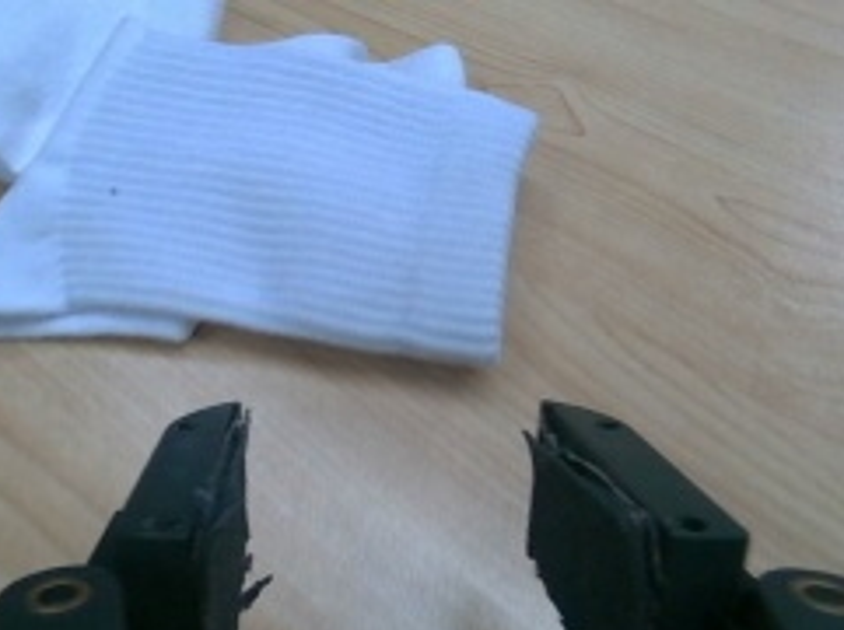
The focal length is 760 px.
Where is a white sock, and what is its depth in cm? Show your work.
Pixel: (267, 190)
Edges: (23, 178), (513, 206)
Span in the image = √((513 - 23)² + (206 - 178)²) = 491 px
Physical span ≈ 11.9 cm
Distance = focal length · physical span / span in the image = 760 · 11.9 / 491 = 18.4 cm
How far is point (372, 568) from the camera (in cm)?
15.0
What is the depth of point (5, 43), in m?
0.194
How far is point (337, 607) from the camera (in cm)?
14.8
